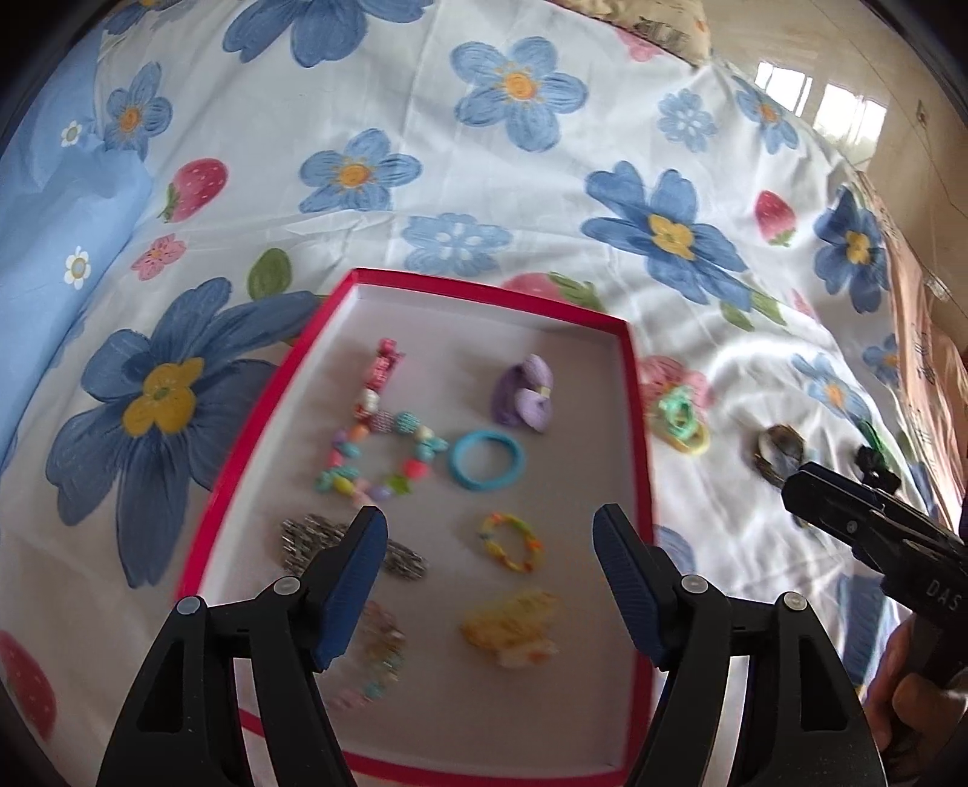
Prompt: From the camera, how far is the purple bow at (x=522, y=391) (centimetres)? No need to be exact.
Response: 22

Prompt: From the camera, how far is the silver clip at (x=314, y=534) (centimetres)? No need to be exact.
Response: 16

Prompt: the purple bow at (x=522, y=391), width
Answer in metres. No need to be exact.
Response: 0.03

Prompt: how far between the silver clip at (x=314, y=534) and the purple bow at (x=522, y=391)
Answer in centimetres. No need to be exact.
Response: 14

